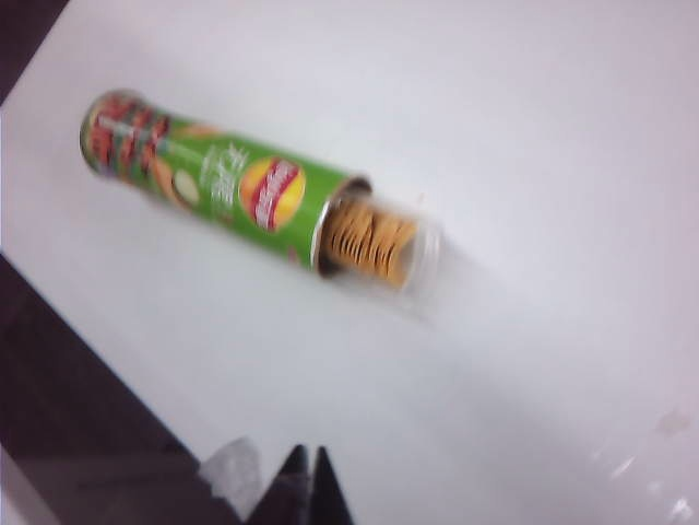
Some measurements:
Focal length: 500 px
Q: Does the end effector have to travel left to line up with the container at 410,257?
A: No
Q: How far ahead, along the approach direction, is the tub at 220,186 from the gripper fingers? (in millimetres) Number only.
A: 228
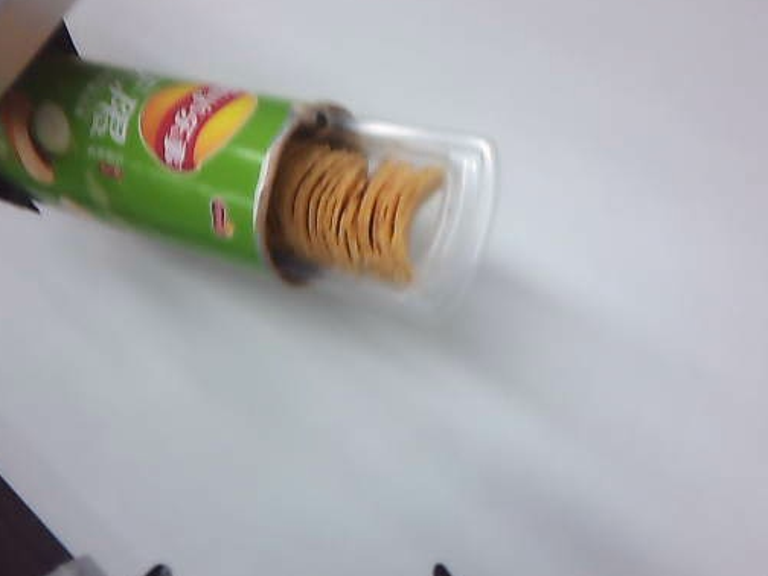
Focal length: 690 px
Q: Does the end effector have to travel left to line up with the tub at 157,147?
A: Yes
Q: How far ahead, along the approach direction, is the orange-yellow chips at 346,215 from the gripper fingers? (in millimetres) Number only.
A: 139
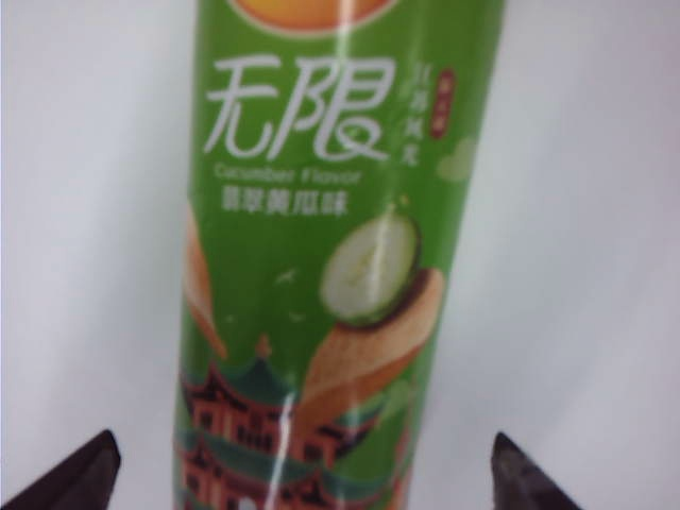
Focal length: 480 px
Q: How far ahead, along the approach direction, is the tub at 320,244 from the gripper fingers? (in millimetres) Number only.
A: 18
